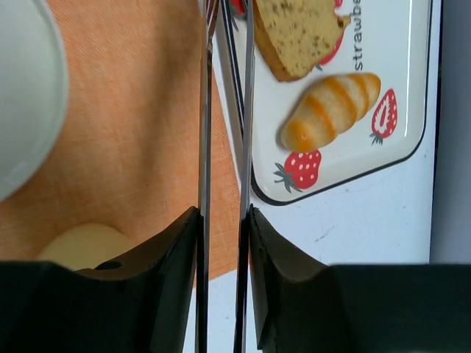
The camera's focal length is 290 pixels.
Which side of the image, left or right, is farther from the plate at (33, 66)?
right
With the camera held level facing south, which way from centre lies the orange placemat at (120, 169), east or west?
east
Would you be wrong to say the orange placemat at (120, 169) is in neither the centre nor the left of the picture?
yes
